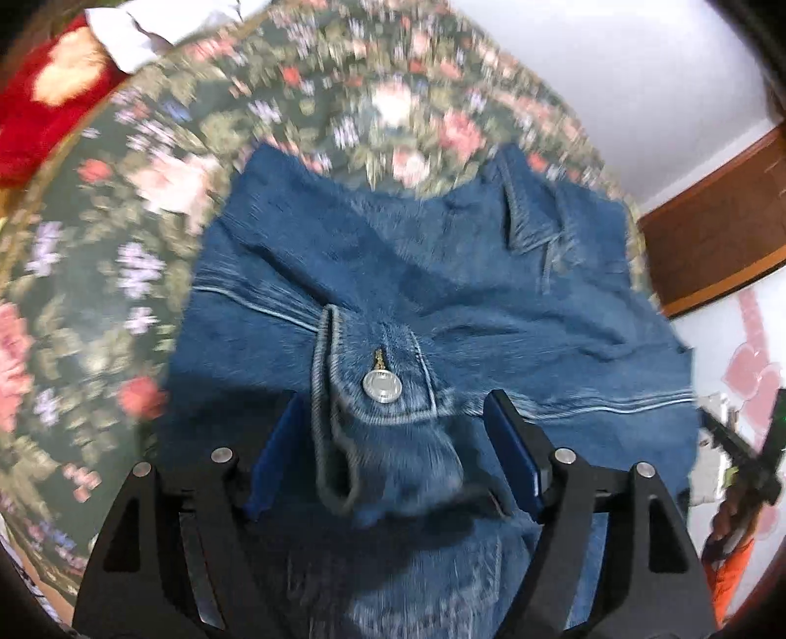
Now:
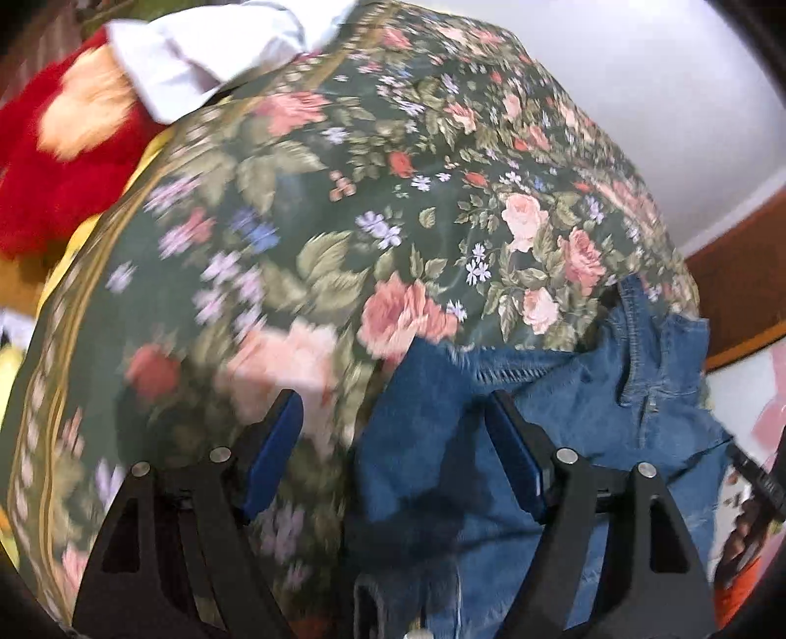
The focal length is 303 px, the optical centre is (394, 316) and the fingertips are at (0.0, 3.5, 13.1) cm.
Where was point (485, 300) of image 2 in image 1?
[351, 157]
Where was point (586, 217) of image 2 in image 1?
[465, 104]
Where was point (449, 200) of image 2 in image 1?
[327, 97]
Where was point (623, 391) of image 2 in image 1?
[510, 235]
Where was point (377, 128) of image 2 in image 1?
[274, 54]
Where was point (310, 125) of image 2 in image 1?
[224, 56]
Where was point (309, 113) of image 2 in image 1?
[228, 51]
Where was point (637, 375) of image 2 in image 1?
[523, 220]
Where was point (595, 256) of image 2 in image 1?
[474, 133]
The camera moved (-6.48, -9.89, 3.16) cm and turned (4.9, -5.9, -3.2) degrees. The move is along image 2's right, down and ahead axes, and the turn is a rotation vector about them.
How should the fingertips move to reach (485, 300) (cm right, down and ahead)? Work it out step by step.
Match in image 1: (351, 157)
Lens distortion: too large to triangulate
Depth by eye ≈ 19.7 cm
Right of the camera ≈ 6.1 cm
Down from the camera ≈ -1.1 cm
Offset = (right, down, depth) - fingertips = (6.1, -1.1, 19.7) - (0.0, 3.5, 13.1) = (6.1, -4.6, 6.6) cm
Between the fingers? no
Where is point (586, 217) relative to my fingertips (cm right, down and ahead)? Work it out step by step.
Match in image 1: (465, 104)
Lens distortion: too large to triangulate
Depth by eye ≈ 22.4 cm
Right of the camera ≈ 17.5 cm
Down from the camera ≈ -9.1 cm
Offset = (right, down, depth) - fingertips = (17.5, -9.1, 22.4) - (0.0, 3.5, 13.1) = (17.5, -12.6, 9.3) cm
Between the fingers? no
